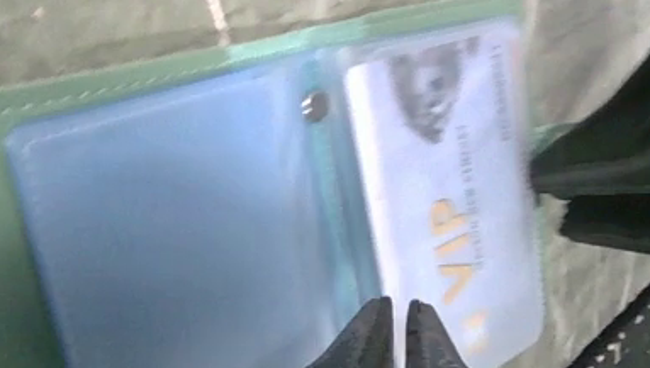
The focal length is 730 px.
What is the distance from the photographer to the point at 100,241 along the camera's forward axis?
138mm

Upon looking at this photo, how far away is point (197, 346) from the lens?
0.153 m

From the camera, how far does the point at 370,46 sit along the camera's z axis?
0.167 meters

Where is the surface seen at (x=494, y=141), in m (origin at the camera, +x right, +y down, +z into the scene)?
(0.044, -0.011, 0.186)

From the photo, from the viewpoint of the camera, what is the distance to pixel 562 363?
247 millimetres

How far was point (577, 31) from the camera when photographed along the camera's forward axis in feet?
0.778

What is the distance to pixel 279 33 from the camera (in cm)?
16.1

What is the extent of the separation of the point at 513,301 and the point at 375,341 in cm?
9.6

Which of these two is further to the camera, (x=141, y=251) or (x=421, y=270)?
(x=421, y=270)

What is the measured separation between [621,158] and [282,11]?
3.39 inches

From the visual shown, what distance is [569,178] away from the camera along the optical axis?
0.185 metres

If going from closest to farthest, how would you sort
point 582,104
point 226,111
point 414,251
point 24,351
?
point 24,351
point 226,111
point 414,251
point 582,104

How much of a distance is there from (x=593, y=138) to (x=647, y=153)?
2.6 cm

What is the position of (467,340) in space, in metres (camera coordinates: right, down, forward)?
(0.037, 0.041, 0.186)

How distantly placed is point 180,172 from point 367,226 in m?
0.044

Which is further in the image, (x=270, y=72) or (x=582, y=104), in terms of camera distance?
(x=582, y=104)

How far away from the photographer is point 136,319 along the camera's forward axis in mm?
144

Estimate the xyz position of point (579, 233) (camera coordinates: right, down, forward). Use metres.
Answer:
(0.071, 0.014, 0.198)

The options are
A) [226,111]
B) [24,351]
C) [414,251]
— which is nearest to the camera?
[24,351]

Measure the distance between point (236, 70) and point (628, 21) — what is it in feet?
0.555

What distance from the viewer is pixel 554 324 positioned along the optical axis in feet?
0.789

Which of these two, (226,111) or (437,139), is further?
(437,139)

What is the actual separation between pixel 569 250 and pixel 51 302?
17.1 centimetres
